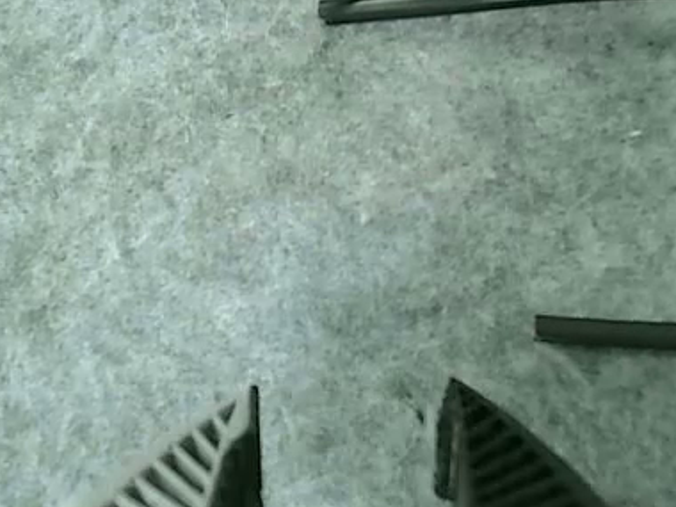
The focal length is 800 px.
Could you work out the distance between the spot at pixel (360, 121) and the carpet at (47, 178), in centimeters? 7.1 cm.
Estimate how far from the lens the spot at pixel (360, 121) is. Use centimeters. 17.1 cm.
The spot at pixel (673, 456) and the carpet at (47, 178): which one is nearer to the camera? The spot at pixel (673, 456).
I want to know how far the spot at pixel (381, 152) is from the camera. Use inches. 6.7 in.
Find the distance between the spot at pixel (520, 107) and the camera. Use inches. 6.5 in.
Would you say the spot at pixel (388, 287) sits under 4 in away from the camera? No.
